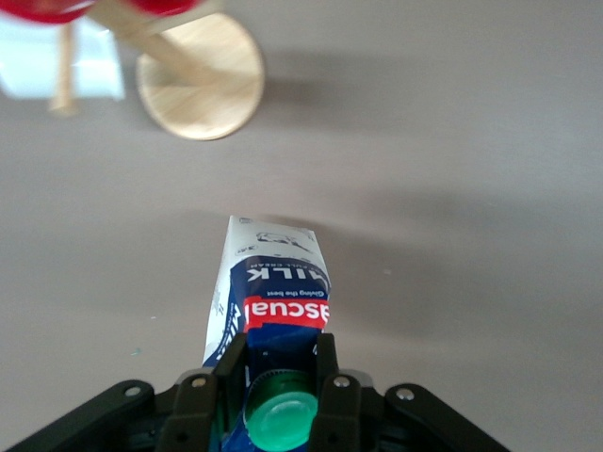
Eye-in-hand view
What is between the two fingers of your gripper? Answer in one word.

carton

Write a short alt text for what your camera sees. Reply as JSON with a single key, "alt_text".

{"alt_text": "A black gripper at a milk carton with a green cap on a plain grey surface, with a wooden object with a round base behind it."}

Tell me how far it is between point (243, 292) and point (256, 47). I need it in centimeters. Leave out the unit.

28.8

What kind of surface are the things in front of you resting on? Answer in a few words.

A plain, smooth grey surface

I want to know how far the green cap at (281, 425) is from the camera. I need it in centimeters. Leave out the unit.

13.8

